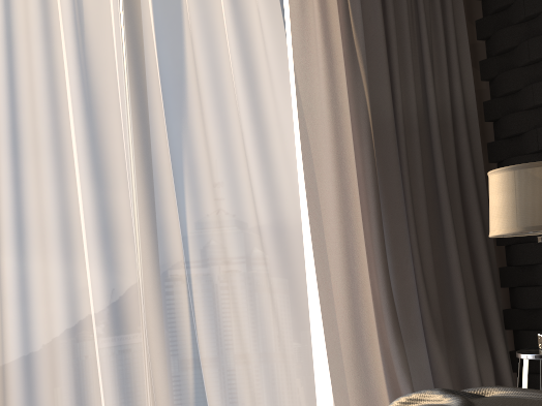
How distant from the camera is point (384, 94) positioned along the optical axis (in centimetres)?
408

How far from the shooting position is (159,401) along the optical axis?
3540mm

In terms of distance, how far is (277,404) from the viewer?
3.73 m

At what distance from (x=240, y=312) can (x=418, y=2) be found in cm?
171

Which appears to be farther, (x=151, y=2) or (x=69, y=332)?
(x=151, y=2)

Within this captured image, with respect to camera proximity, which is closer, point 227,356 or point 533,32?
point 227,356

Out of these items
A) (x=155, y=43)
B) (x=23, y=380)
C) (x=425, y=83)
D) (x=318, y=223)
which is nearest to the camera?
(x=23, y=380)

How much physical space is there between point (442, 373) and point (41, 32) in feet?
6.95

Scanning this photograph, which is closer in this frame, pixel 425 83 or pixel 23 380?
pixel 23 380

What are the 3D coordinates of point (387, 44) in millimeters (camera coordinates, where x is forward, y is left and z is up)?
(4200, -537, 735)

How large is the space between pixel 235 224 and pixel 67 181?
2.26ft

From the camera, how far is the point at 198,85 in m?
3.71

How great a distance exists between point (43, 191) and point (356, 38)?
4.93 feet

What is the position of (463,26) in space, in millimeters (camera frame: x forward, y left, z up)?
(4398, -943, 873)

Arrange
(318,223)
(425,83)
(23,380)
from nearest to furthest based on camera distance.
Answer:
(23,380), (318,223), (425,83)

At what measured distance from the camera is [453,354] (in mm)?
4082

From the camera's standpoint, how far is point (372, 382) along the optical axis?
3834mm

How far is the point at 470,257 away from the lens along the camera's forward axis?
4.18 meters

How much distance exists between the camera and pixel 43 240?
3348 millimetres

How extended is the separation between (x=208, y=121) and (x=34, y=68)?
0.68 m

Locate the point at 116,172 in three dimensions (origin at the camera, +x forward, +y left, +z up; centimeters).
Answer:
(346, 55, 11)

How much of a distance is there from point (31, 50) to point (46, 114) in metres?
0.23

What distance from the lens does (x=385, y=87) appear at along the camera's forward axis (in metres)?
4.08
